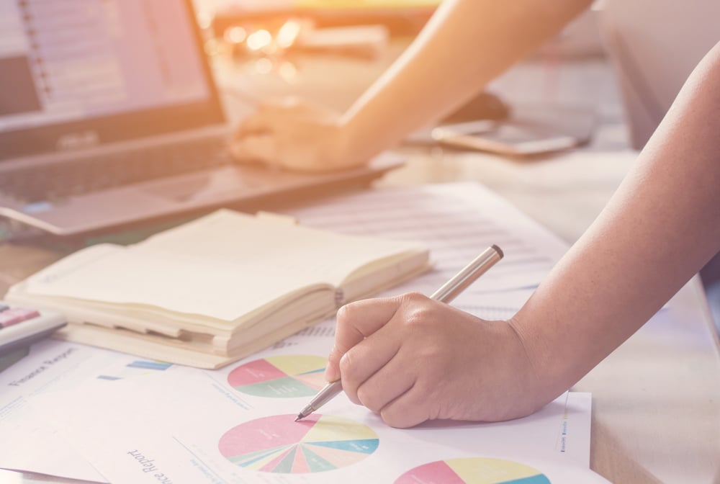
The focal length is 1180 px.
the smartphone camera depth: 101.8cm
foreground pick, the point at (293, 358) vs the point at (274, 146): the point at (293, 358)
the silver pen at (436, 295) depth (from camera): 55.6cm
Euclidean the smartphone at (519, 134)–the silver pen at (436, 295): 48.8cm
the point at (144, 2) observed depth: 91.6cm
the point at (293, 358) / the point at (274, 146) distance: 31.8cm
